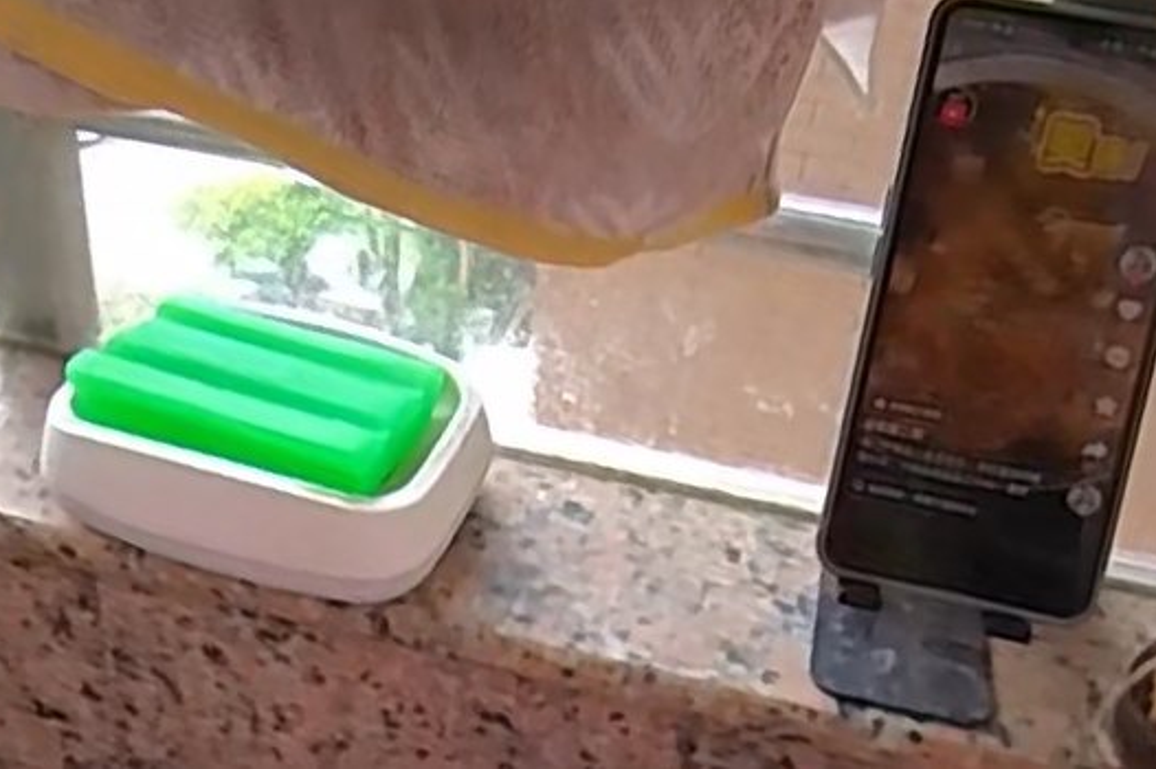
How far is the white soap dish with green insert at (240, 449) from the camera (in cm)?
42.9
